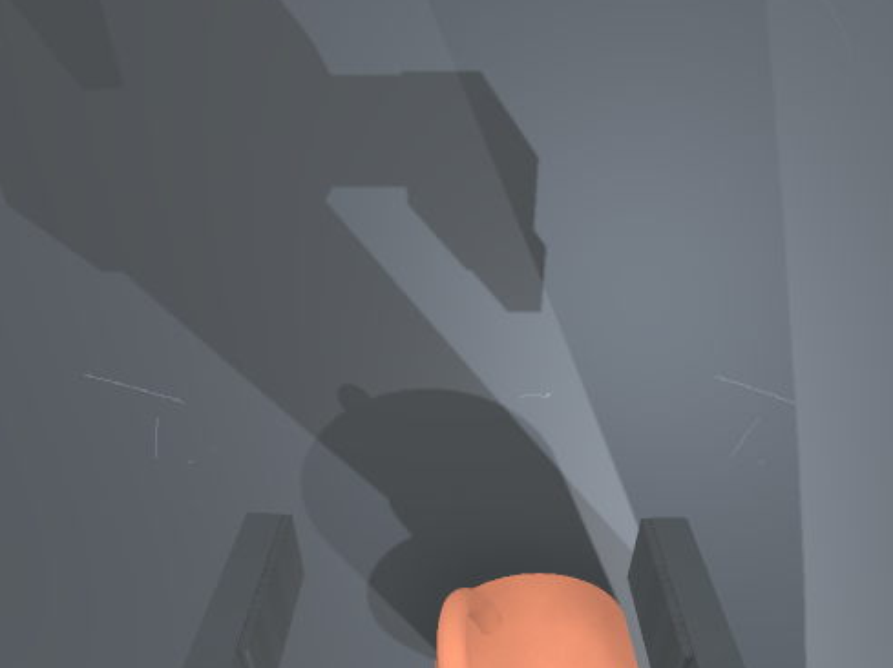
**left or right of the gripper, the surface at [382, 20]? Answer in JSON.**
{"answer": "left"}

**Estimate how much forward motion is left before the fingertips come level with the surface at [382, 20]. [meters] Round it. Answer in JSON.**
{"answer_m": 0.08}

